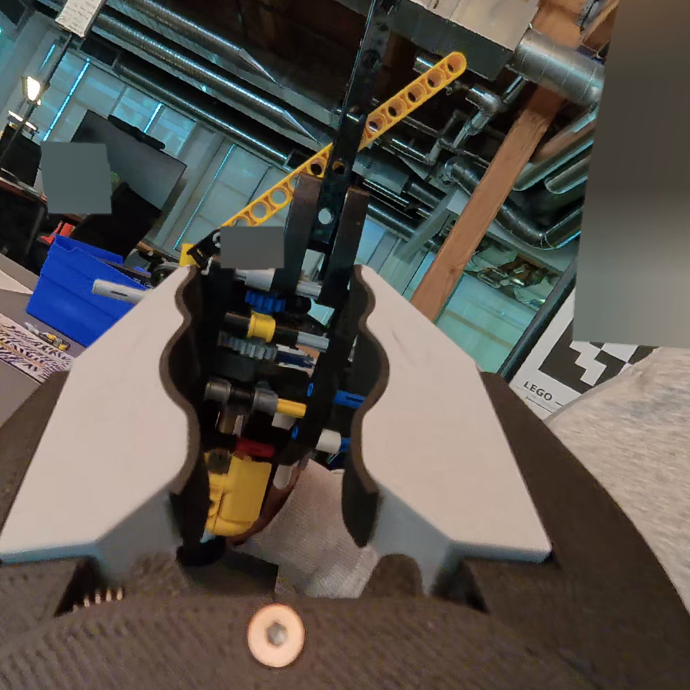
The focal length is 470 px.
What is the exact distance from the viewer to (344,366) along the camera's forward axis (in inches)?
5.98

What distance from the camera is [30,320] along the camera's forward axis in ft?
1.650

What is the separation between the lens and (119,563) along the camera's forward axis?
0.062 meters

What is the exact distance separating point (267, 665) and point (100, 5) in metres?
3.293

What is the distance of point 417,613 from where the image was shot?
5.6 cm

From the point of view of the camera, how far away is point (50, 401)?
79 millimetres

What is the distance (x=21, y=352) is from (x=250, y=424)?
0.369 metres

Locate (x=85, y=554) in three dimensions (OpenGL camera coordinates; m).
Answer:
(-0.035, -0.028, -0.059)

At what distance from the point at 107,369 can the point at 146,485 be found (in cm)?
3.1

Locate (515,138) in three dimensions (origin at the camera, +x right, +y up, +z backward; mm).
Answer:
(1041, 1323, -3060)

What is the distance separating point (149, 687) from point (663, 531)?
0.208 m

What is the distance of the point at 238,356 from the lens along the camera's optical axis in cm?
15.1

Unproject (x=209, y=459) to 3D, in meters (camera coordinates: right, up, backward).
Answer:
(-0.052, -0.042, -0.170)

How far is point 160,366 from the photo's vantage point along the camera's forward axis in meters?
0.090

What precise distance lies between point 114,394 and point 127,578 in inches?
1.29

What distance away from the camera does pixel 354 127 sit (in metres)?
0.133

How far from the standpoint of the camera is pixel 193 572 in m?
0.283
